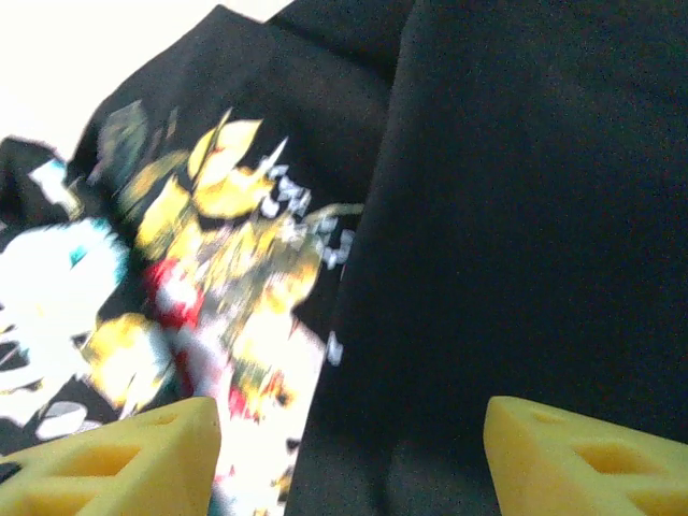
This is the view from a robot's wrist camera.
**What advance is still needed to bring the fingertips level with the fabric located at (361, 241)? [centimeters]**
5.5 cm.

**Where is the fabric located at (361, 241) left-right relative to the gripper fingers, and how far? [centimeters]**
0.3 cm right.

